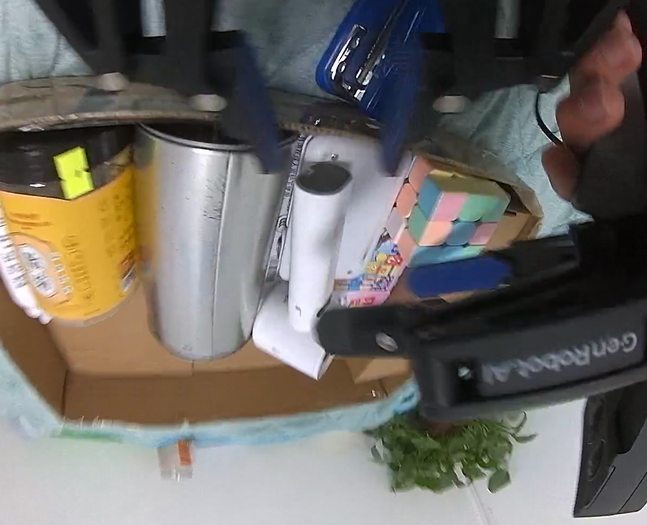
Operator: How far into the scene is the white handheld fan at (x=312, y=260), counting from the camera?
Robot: 17.9 centimeters
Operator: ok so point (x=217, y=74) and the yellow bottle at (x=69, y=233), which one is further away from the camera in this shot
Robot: the yellow bottle at (x=69, y=233)
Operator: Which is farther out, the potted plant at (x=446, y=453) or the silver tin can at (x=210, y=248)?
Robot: the potted plant
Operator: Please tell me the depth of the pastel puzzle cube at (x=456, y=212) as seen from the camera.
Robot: 17.7 centimeters
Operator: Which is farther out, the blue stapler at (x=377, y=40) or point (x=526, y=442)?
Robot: point (x=526, y=442)
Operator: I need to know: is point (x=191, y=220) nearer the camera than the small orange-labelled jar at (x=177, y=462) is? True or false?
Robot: true
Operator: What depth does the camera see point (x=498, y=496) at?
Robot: 78.1 centimeters
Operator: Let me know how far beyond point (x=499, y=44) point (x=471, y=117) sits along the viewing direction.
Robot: 17.9 centimeters
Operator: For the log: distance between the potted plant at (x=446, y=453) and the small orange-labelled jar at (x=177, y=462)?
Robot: 70.8 centimeters
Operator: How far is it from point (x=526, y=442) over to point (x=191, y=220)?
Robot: 105.5 centimeters
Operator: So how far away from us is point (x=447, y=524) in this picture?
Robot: 78.7 centimeters
